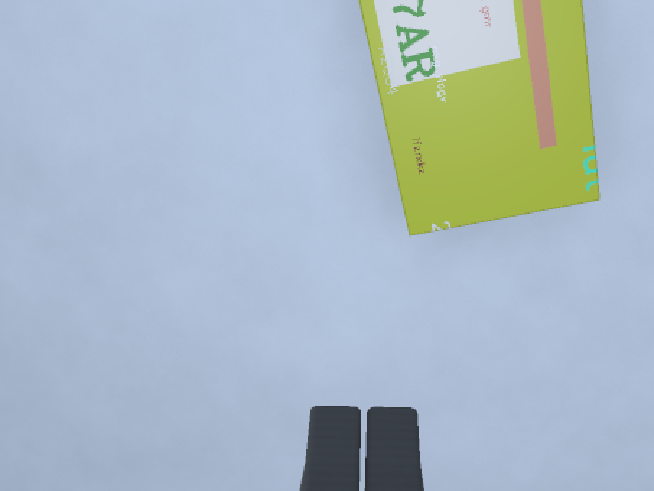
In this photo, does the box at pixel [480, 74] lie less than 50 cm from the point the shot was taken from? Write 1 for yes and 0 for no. 1
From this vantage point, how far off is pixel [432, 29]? Roughly 26.6 cm.
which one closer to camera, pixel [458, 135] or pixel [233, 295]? Pixel [458, 135].
